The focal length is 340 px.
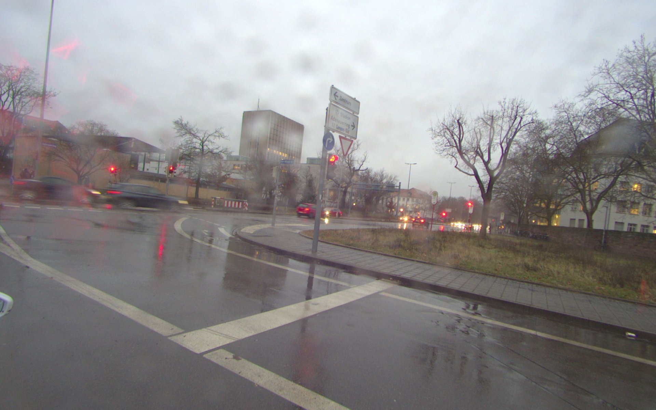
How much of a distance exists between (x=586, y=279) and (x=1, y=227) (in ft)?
54.8

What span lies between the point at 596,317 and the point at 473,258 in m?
5.33

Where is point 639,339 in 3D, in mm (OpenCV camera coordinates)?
(5662, 2210, 6161)

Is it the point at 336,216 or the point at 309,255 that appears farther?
the point at 336,216

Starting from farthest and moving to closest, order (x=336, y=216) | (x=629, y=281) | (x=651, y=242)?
(x=336, y=216), (x=651, y=242), (x=629, y=281)

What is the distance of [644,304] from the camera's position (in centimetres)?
837

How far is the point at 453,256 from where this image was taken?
12407 millimetres

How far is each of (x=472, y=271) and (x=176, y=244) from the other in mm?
8965

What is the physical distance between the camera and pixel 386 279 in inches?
337

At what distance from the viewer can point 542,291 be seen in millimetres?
8672

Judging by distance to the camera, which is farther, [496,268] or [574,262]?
[574,262]

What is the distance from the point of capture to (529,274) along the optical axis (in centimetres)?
1049

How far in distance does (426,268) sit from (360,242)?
4.30 meters

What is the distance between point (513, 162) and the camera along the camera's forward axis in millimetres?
46271

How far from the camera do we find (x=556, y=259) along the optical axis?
14.5m

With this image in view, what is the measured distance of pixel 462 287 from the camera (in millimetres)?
8252

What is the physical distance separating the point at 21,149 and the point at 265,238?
962 centimetres

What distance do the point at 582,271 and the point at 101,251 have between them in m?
15.1

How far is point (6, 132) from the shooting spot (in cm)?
1000

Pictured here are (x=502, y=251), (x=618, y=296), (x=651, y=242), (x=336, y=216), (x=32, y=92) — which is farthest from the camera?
(x=336, y=216)

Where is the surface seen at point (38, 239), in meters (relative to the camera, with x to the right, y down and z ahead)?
(-9.12, 0.77, 10.55)

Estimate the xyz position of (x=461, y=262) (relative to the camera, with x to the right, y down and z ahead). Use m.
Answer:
(4.38, 1.55, 11.18)
